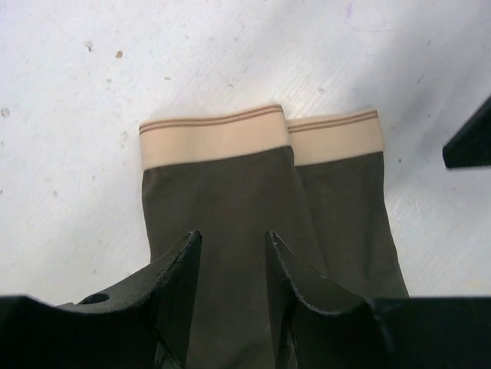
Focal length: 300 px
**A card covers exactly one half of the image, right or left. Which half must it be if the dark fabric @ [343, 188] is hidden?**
right

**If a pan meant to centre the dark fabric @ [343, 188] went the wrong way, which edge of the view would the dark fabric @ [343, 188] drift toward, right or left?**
right

